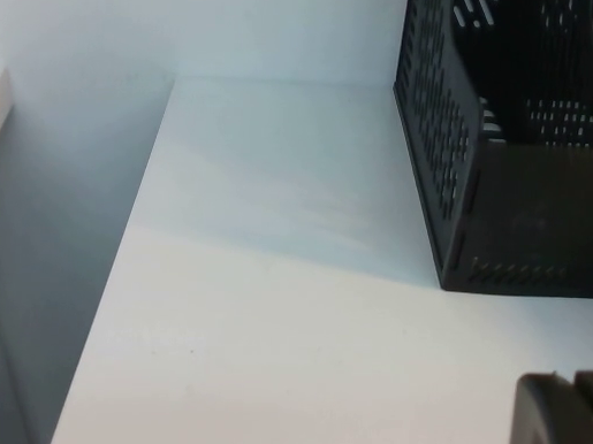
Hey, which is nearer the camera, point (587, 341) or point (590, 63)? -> Point (587, 341).
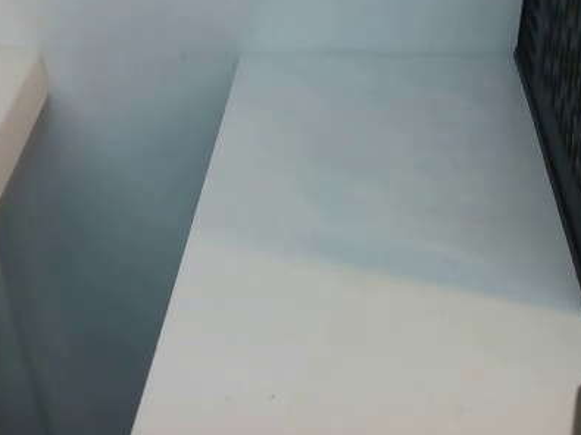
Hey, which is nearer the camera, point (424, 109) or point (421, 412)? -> Point (421, 412).
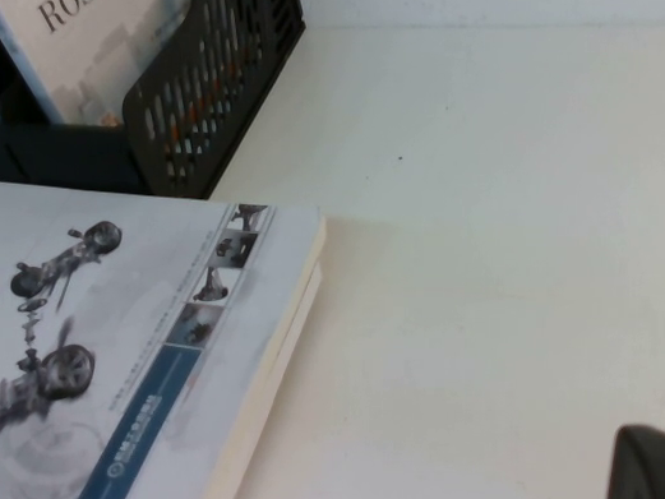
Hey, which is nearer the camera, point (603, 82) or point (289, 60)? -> Point (603, 82).
